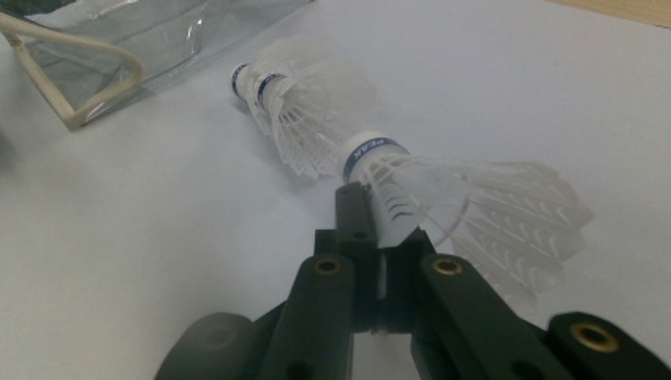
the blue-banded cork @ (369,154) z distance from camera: 0.132 m.
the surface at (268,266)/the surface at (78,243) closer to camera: The surface at (268,266).
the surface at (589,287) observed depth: 0.141 m.
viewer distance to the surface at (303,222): 0.179 m.
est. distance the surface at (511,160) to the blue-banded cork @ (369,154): 0.098 m.
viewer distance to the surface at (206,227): 0.186 m.
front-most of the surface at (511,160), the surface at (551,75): The surface at (511,160).
